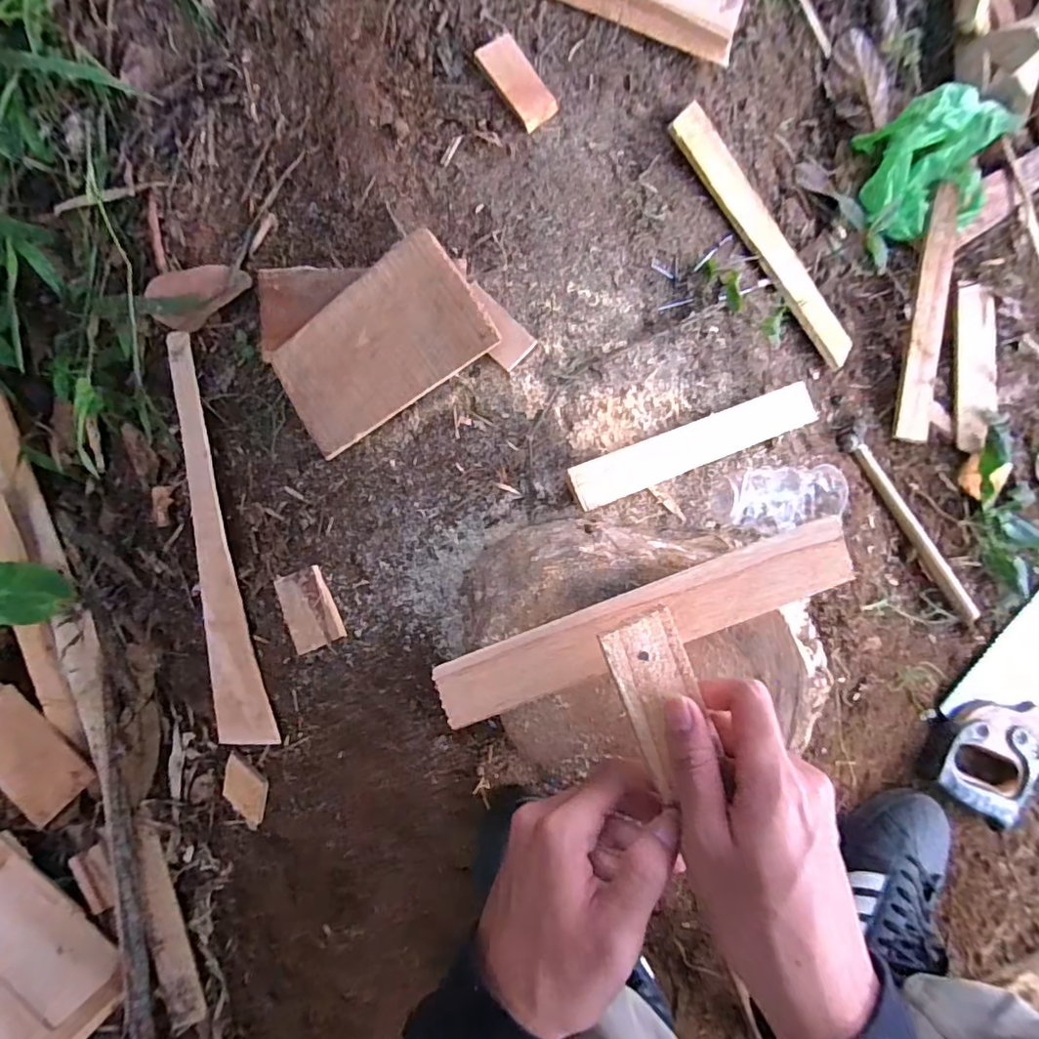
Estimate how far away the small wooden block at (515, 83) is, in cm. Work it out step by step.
Endpoints: (488, 42), (545, 123)
Real size: about 8.4 cm
Size in the image = sqrt((545 - 488)^2 + (123 - 42)^2) = 99 px
Focal length: about 550 px
Depth = focal length * real size / size in the image = 550 * 8.4 / 99 = 46.7 cm
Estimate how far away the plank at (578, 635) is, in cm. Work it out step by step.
Endpoints: (441, 700), (845, 544)
Real size: about 24.8 cm
Size in the image = sqrt((845 - 441)^2 + (700 - 544)^2) = 433 px
Depth = focal length * real size / size in the image = 550 * 24.8 / 433 = 31.5 cm
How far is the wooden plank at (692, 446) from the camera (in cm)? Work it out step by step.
Endpoints: (573, 493), (811, 402)
Real size: about 22.2 cm
Size in the image = sqrt((811 - 573)^2 + (493 - 402)^2) = 255 px
Depth = focal length * real size / size in the image = 550 * 22.2 / 255 = 47.9 cm
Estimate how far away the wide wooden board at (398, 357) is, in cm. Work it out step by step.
Endpoints: (290, 403), (467, 282)
Real size: about 17.9 cm
Size in the image = sqrt((467 - 290)^2 + (403 - 282)^2) = 214 px
Depth = focal length * real size / size in the image = 550 * 17.9 / 214 = 46.0 cm
